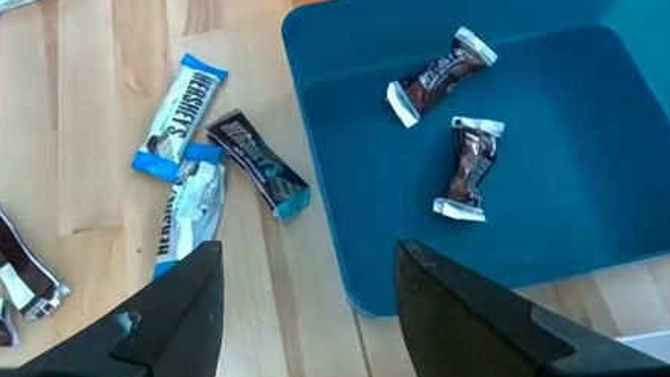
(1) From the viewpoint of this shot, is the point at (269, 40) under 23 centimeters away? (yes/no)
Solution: no
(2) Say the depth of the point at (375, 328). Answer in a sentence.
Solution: Relative to the camera, the point at (375, 328) sits at a depth of 29.3 centimeters.
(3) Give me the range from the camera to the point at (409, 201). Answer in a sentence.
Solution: The estimated depth of the point at (409, 201) from the camera is 32.4 centimeters.
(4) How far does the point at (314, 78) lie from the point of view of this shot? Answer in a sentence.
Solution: The depth of the point at (314, 78) is 35.0 centimeters.
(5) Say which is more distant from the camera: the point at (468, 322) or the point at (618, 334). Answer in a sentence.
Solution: Comparing how far the point at (468, 322) and the point at (618, 334) are from the camera, the farther is the point at (618, 334).
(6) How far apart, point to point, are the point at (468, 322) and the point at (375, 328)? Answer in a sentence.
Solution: Going straight from the point at (468, 322) to the point at (375, 328) covers 22.2 centimeters.
